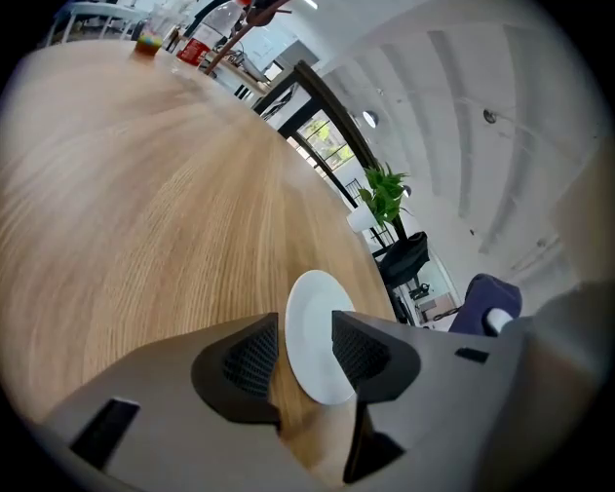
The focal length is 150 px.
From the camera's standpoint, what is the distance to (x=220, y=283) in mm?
94

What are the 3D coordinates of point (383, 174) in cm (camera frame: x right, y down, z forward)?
(27.1, -25.2, 45.9)

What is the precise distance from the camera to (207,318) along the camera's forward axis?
7.6cm

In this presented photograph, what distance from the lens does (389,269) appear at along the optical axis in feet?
3.742

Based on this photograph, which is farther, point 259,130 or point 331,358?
point 259,130

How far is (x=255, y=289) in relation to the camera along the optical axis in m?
0.115

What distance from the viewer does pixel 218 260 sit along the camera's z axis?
0.101m

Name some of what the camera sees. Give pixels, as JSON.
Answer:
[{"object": "plate", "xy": [308, 309]}]

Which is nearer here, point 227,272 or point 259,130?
point 227,272

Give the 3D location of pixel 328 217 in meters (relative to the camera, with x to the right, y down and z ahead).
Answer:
(0.056, -0.074, 0.378)

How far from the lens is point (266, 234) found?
158mm

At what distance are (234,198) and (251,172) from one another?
0.241ft

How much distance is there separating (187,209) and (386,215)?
559mm

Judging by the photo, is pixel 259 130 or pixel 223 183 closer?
pixel 223 183

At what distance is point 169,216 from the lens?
80 mm

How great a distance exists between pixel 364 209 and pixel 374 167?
1.179 ft

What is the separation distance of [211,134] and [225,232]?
6.32 inches

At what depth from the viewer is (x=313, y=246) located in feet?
0.763
